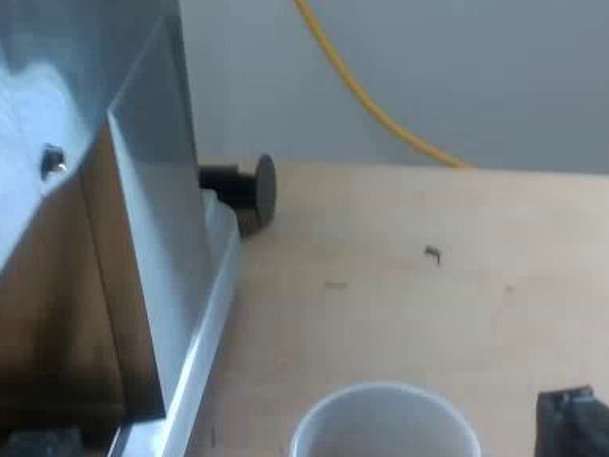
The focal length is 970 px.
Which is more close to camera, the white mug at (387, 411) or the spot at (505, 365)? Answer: white mug at (387, 411)
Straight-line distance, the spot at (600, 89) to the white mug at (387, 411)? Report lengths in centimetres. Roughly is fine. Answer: 90
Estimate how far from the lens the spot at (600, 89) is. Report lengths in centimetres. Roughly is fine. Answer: 124
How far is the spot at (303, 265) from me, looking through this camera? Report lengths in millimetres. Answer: 679
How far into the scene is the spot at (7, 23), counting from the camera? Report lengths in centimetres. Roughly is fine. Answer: 31
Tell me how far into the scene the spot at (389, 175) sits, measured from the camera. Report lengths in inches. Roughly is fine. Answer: 30
